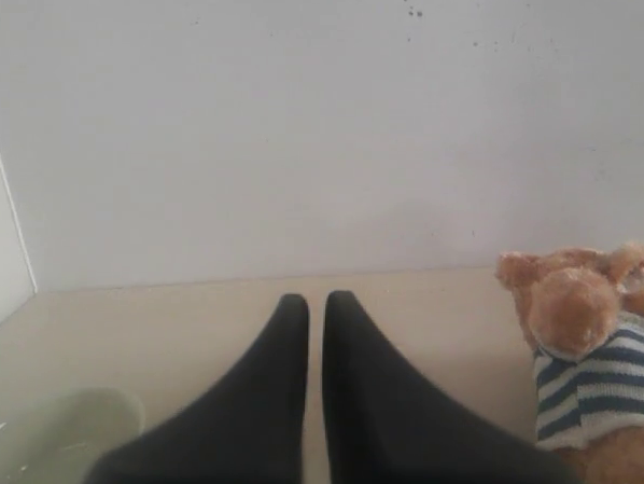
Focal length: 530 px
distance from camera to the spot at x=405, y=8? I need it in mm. 582
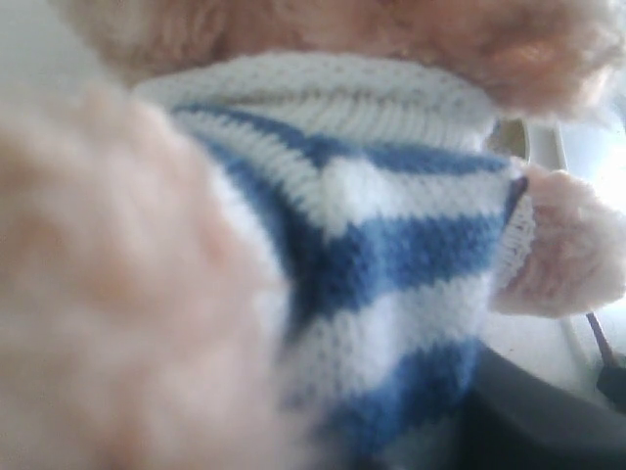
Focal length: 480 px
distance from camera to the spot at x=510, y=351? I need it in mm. 339
